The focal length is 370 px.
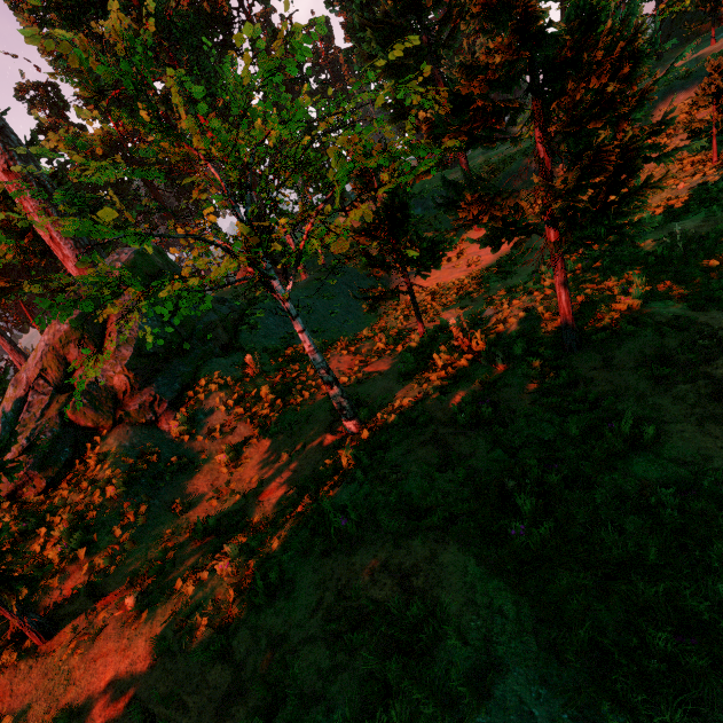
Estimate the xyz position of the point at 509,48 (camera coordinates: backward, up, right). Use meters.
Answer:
(-4.33, 3.69, 1.74)

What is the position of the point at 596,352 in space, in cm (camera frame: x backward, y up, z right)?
(-635, 16, 406)

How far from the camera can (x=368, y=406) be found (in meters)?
8.55

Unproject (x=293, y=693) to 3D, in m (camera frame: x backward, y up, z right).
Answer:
(-3.65, -3.32, -0.68)

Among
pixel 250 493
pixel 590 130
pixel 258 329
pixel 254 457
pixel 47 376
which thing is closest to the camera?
pixel 590 130

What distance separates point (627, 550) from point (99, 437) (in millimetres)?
11249

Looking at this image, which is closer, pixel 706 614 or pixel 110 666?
pixel 706 614

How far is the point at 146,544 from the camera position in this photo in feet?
23.7

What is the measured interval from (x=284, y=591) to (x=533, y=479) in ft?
11.5

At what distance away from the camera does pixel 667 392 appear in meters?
5.20

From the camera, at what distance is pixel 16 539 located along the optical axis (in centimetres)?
766

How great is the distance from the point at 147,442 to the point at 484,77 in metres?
10.4

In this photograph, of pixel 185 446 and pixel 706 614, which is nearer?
pixel 706 614

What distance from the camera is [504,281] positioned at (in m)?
15.7

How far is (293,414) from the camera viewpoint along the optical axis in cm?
960

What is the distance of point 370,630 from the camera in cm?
376

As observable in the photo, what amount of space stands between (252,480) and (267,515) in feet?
4.85

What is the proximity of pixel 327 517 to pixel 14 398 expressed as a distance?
11193 mm

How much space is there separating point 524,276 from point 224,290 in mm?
21203

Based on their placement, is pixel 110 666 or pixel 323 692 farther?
pixel 110 666

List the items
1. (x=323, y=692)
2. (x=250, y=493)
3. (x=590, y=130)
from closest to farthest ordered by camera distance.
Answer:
(x=323, y=692) < (x=590, y=130) < (x=250, y=493)

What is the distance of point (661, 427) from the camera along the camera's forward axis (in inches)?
189

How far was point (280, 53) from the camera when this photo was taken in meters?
4.00
